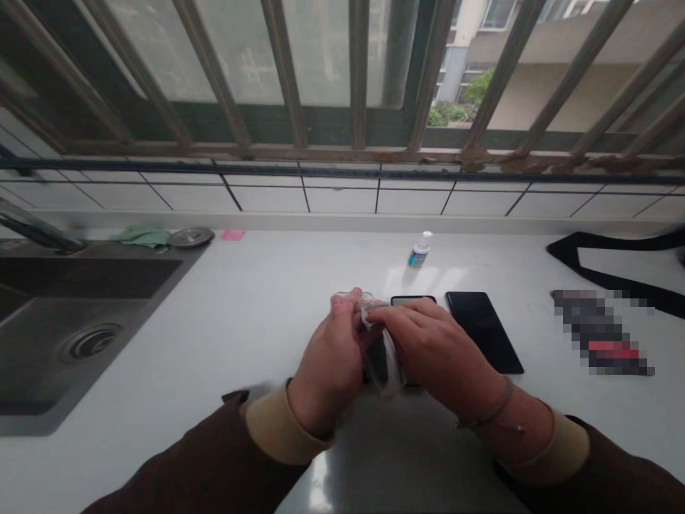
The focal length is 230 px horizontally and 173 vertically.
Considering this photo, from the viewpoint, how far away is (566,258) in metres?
0.452

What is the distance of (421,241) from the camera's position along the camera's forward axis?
387mm

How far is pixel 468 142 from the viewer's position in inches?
14.98

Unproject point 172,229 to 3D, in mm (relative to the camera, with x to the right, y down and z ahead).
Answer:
(-377, -83, 556)

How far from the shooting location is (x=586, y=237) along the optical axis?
471 millimetres

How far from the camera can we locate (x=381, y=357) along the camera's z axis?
295 millimetres

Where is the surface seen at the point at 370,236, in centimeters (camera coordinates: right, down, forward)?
(6.4, -5.9, 49.0)

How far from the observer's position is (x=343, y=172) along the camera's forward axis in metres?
0.434

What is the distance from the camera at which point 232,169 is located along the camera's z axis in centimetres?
44.9

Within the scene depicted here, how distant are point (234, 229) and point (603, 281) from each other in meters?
0.765

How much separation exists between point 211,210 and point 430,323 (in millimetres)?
547

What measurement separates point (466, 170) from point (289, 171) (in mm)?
328

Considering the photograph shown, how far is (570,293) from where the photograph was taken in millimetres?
363

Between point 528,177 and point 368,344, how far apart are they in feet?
1.611

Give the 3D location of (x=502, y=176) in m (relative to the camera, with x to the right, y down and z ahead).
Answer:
(0.306, -0.205, 0.409)

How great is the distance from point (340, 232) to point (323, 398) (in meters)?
0.388

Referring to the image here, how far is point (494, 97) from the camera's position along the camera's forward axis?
324 millimetres

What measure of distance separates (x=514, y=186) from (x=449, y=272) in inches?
10.44
